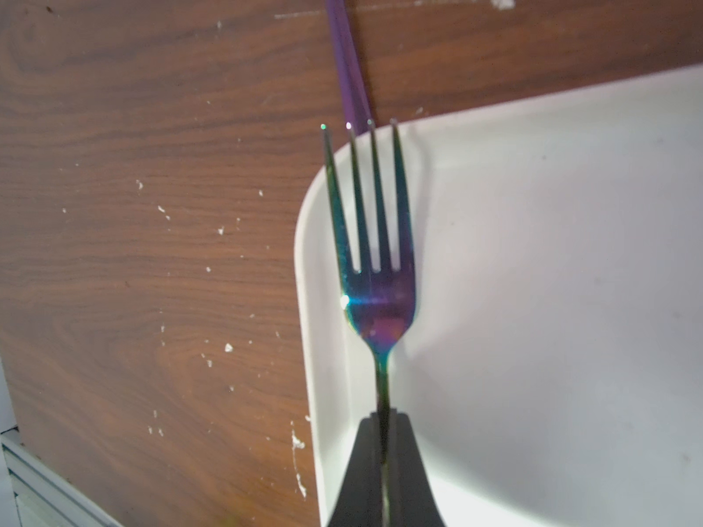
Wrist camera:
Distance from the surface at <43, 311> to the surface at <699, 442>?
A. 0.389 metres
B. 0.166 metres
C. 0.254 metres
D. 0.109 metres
A.
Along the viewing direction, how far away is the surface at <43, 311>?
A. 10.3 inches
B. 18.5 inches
A.
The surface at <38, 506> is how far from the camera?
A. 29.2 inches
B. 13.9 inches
B.
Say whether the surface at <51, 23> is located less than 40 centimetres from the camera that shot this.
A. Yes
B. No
A.
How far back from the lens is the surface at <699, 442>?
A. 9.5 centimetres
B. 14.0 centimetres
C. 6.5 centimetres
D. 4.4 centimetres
C.
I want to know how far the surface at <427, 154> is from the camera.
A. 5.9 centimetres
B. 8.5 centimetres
B.
